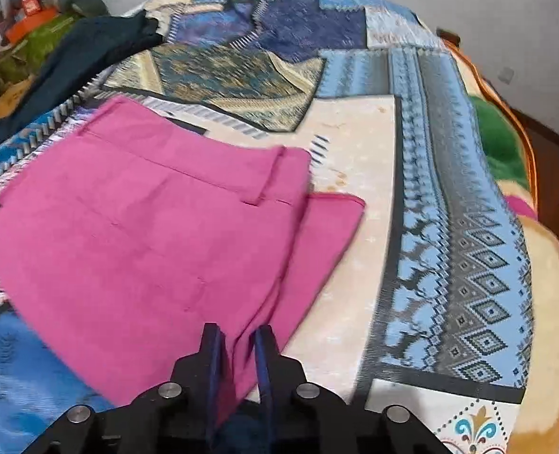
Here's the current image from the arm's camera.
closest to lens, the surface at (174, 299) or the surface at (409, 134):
the surface at (174, 299)
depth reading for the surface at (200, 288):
0.124 metres
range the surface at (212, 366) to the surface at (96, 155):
0.171 metres
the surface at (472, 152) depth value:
0.218 metres
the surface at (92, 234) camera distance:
0.134 metres
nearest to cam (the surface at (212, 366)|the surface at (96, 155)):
the surface at (212, 366)
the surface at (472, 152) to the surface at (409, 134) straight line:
0.063 metres
